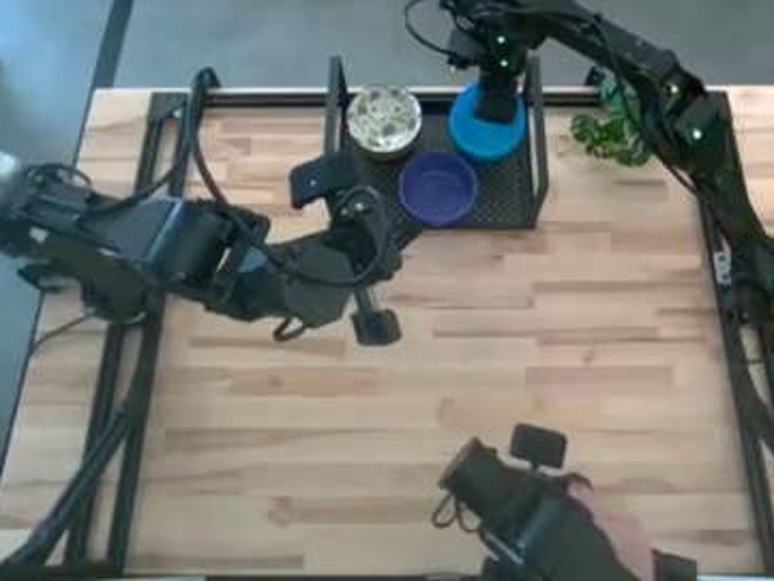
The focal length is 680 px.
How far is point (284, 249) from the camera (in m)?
0.499
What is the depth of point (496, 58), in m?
0.965
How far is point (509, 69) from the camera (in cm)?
98.5
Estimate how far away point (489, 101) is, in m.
0.987
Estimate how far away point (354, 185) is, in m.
0.622
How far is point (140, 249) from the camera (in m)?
0.534
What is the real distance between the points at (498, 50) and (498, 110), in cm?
8.9
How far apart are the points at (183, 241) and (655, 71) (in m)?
0.543
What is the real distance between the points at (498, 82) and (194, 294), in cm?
60.7
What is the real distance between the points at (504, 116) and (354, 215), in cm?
47.2
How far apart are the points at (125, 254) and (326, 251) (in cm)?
16.3
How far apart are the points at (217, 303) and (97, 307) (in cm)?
47.4
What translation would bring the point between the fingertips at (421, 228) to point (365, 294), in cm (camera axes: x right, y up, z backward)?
-5.2, -6.0, 5.4
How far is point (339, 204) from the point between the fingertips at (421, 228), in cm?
9.7
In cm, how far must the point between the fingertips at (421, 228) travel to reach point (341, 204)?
9.8
